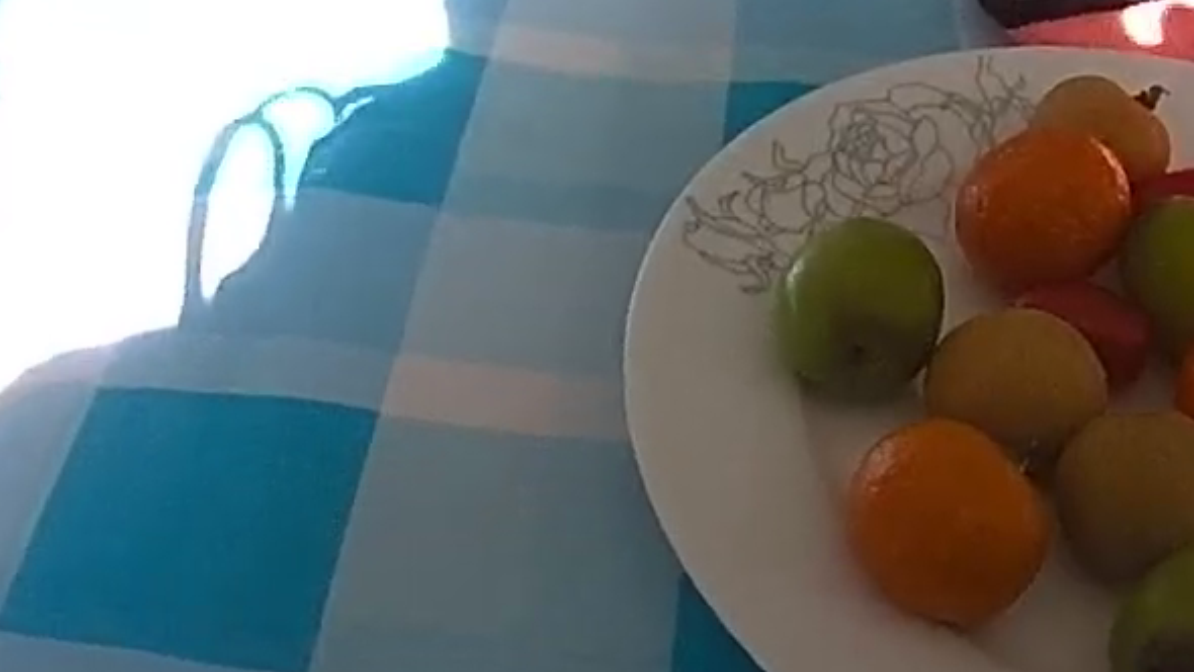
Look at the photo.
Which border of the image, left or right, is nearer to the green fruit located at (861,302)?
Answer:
Right
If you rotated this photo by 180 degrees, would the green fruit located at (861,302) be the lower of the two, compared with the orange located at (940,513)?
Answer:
Yes
